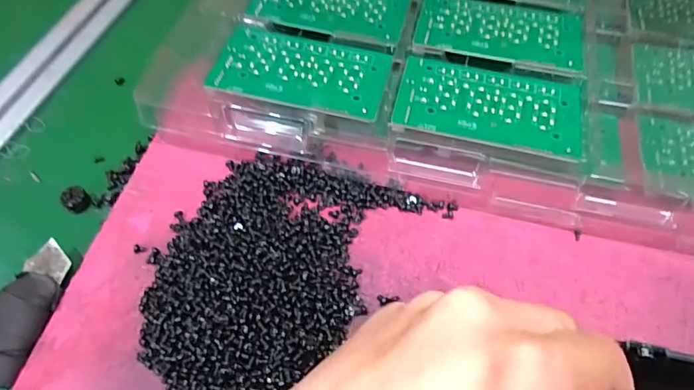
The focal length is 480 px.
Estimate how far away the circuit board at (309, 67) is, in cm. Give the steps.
Endpoints: (219, 55), (384, 89)
True size ≈ 10.5 cm
Size in pixels = √((384 - 219)² + (89 - 55)²) = 168 px
Depth = focal length · true size / size in pixels = 480 · 10.5 / 168 = 30.0 cm
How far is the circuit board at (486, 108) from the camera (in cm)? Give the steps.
Endpoints: (398, 90), (582, 125)
True size ≈ 11.1 cm
Size in pixels = √((582 - 398)² + (125 - 90)²) = 187 px
Depth = focal length · true size / size in pixels = 480 · 11.1 / 187 = 28.5 cm
